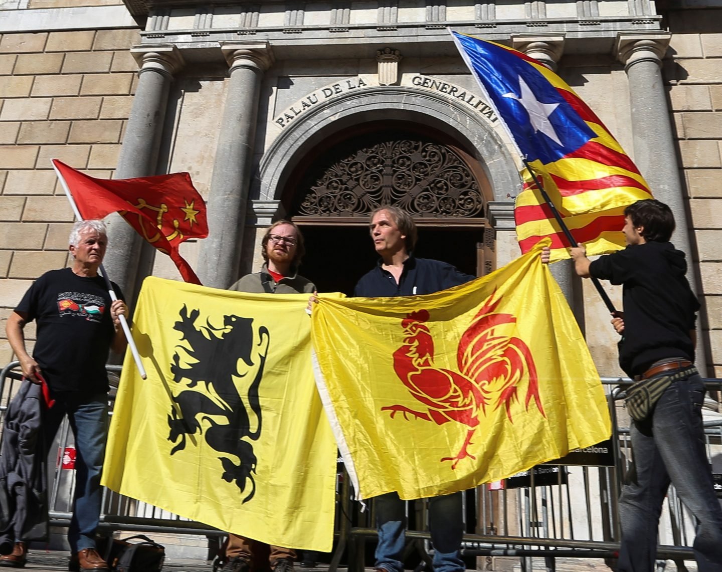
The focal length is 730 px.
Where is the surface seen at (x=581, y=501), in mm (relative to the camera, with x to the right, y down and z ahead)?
(1829, 1781, 6066)

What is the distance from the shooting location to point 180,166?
9.81m

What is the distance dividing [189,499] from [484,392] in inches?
76.5

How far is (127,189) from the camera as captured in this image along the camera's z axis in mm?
6066

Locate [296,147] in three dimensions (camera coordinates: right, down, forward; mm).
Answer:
(-845, -1815, 9609)

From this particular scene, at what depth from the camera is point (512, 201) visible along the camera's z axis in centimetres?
893

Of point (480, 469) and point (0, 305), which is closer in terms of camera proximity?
point (480, 469)

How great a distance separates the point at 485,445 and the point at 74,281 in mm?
2967

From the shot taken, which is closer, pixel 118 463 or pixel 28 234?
pixel 118 463

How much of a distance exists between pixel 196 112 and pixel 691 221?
6.57 meters

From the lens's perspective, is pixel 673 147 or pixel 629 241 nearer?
pixel 629 241

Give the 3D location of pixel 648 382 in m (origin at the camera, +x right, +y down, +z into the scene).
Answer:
(1.54, 0.52, 3.94)

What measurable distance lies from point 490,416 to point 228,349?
1.79 m

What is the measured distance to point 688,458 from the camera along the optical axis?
3715 millimetres

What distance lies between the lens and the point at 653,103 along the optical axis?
29.3ft

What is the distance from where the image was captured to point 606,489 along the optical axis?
17.8ft

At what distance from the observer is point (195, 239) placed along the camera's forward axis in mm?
9305

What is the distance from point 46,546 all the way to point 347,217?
515cm

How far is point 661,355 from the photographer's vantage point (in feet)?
12.9

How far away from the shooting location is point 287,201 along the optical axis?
9.80m

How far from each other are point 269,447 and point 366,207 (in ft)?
17.9
